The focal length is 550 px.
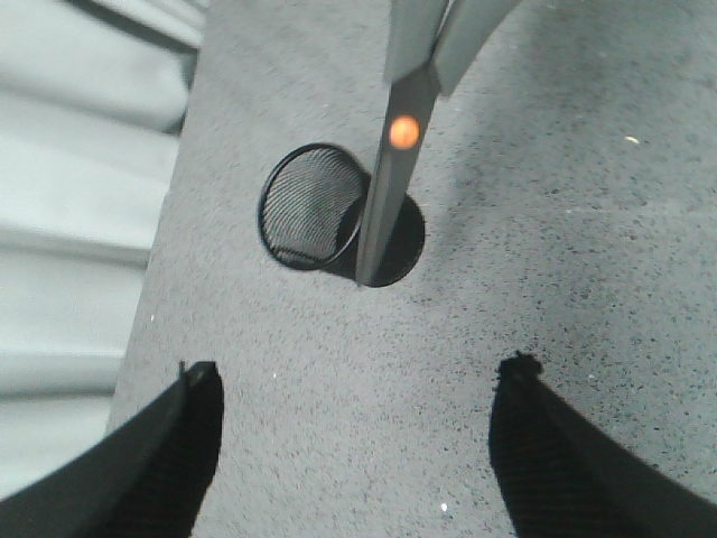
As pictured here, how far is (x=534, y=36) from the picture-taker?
1.334 feet

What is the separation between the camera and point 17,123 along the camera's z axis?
0.45 meters

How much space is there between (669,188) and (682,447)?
15.0 centimetres

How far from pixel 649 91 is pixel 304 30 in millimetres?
316

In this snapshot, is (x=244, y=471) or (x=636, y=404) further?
(x=244, y=471)

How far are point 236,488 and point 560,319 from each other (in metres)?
0.29

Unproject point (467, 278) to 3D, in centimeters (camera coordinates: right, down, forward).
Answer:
(7.7, 2.3, 39.4)

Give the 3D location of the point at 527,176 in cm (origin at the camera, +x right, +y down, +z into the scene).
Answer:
(11.7, -4.9, 38.8)

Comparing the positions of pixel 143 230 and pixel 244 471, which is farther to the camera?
pixel 143 230

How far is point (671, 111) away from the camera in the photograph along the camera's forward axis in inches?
13.72

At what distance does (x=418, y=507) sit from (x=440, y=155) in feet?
0.83

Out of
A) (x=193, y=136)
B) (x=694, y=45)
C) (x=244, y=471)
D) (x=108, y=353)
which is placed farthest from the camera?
(x=193, y=136)

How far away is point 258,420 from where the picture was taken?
18.15 inches

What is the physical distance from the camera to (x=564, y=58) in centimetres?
39.2

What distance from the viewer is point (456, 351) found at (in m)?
0.39

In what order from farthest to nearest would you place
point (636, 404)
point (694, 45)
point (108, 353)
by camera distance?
1. point (108, 353)
2. point (694, 45)
3. point (636, 404)

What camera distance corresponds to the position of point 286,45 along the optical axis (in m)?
0.54

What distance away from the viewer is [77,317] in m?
0.51

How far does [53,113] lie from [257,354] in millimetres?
273

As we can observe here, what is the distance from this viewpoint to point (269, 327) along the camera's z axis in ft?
1.56

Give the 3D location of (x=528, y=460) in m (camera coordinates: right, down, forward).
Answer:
(0.028, 0.036, 0.094)

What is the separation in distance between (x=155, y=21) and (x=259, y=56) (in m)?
0.12

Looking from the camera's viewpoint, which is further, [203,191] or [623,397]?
[203,191]
